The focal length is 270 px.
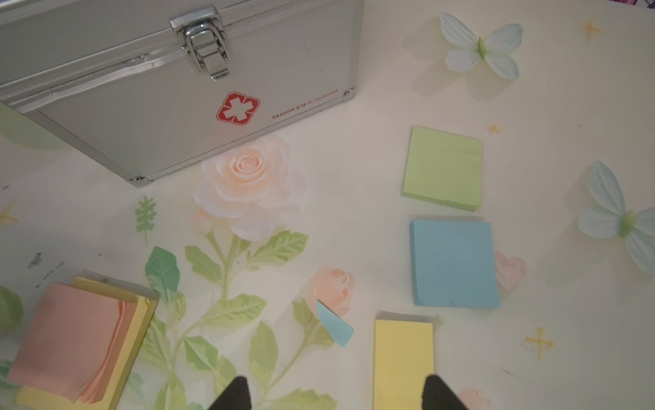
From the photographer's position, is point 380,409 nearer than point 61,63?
No

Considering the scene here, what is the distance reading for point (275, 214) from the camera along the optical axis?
0.930ft

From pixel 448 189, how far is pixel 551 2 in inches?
12.11

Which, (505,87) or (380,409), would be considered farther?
(505,87)

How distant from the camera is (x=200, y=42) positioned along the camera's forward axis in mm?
195

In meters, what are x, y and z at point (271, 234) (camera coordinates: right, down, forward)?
(-0.056, 0.029, 0.277)

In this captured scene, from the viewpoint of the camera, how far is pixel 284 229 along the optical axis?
0.913ft

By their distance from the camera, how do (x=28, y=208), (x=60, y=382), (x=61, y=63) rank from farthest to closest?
(x=28, y=208) → (x=60, y=382) → (x=61, y=63)

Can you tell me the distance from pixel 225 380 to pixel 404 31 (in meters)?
0.416

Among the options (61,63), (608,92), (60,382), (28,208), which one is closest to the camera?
(61,63)

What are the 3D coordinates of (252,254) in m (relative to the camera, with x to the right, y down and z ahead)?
(-0.074, 0.047, 0.270)

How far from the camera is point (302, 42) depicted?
23.6 cm

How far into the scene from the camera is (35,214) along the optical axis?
0.937 ft

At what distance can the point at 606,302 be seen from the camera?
25.3 cm

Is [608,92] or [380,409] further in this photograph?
[608,92]

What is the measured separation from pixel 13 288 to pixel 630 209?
2.067 ft

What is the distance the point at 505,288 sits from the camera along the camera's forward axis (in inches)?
10.15

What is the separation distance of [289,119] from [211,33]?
0.409 feet

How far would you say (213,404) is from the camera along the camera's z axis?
7.5 cm

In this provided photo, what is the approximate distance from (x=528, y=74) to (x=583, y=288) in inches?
9.50

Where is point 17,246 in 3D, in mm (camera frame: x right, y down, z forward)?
(-304, 39, 275)

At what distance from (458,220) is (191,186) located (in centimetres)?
28.1

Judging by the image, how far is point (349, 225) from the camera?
27.9cm
